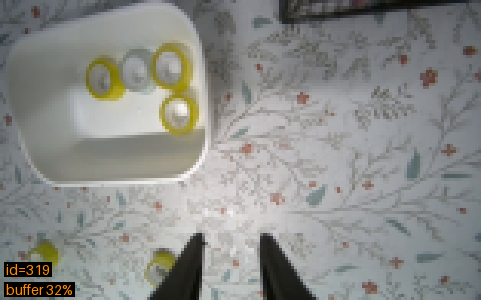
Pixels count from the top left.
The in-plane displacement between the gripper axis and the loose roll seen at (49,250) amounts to 34 centimeters left and 21 centimeters down.
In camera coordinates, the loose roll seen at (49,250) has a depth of 31 centimeters.
